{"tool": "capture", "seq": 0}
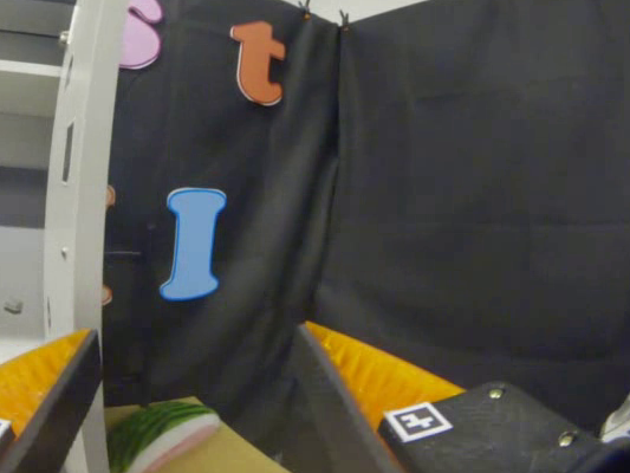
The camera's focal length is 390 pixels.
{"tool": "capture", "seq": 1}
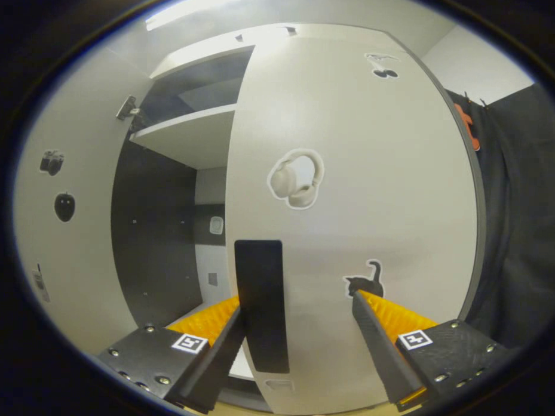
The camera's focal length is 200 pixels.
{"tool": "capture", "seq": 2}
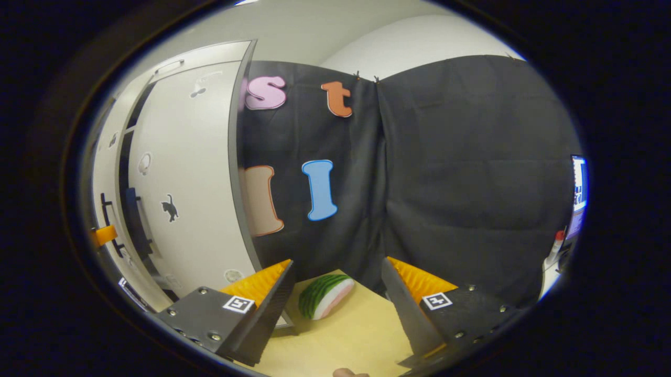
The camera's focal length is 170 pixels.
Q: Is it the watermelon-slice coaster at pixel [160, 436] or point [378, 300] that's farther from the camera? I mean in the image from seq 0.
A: point [378, 300]
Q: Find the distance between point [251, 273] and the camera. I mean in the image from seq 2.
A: 25.3 centimeters
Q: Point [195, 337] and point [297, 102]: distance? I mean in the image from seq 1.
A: 20.2 centimeters
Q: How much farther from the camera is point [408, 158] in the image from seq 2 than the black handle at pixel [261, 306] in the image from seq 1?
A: 70.2 centimeters
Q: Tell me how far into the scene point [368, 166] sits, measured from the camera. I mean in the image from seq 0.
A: 103.2 centimeters
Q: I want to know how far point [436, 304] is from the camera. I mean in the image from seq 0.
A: 87.1 centimeters
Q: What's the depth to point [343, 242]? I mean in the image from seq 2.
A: 79.6 centimeters
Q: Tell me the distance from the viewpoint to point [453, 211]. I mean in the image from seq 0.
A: 87.4 centimeters
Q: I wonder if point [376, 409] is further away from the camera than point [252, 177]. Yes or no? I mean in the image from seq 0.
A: no
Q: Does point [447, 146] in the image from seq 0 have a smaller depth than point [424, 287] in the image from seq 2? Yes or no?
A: no
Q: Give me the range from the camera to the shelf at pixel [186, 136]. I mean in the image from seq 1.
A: 28.4 centimeters
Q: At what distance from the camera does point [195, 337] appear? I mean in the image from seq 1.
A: 6.9 centimeters
